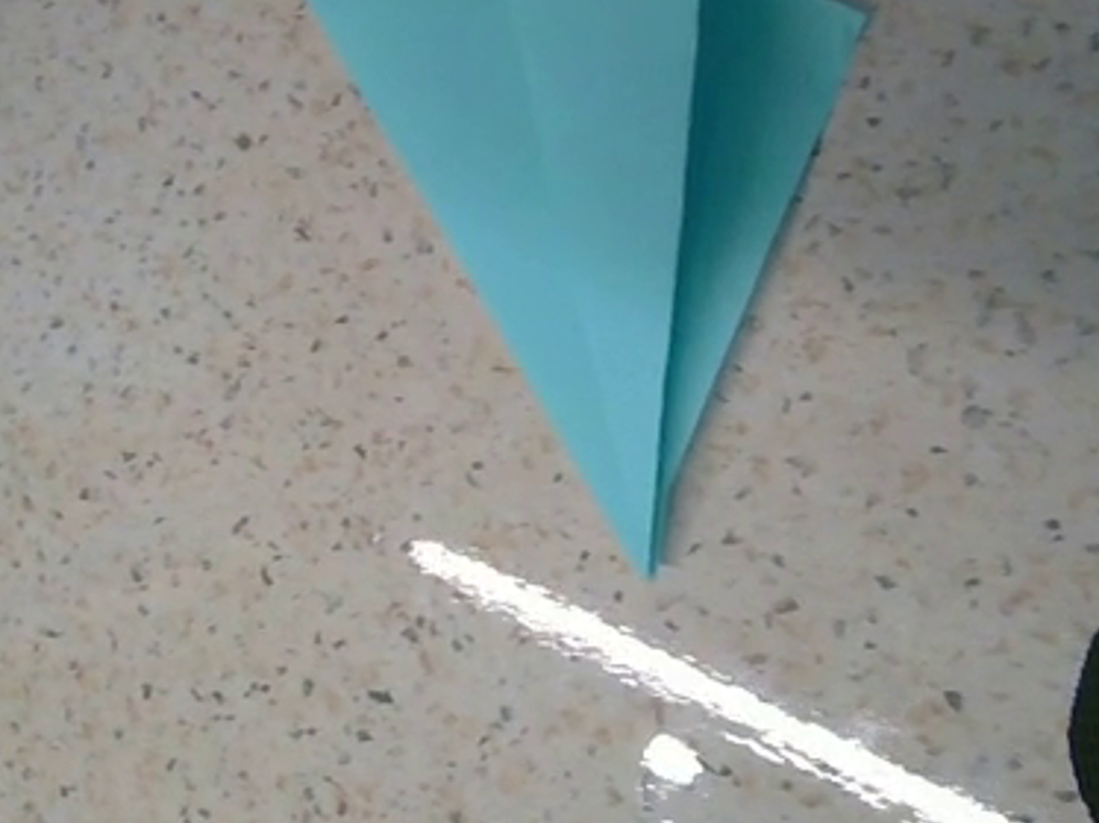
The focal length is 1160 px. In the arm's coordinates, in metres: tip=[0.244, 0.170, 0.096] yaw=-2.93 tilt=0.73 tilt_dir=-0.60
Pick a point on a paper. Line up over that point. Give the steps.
Paper: pixel (603, 101)
Spot straight below the gripper: (840, 516)
Offset right in the image: about -0.030 m
Offset up in the image: about 0.063 m
Image right, in the arm's axes = (cos(yaw), sin(yaw)) = (cos(-2.93), sin(-2.93)) = (-0.978, -0.210)
Image up, in the arm's axes = (-sin(yaw), cos(yaw)) = (0.210, -0.978)
Move = offset right * image right + offset up * image up = -0.030 * (-0.978, -0.210) + 0.063 * (0.210, -0.978) = (0.043, -0.055) m
New position = tip + move = (0.244, 0.170) + (0.043, -0.055) = (0.287, 0.115) m
Length of the move = sqrt(0.043^2 + (-0.055)^2) = 0.070 m
Lined up to begin with (within 0.02 m)? 0.070 >= 0.02, so no
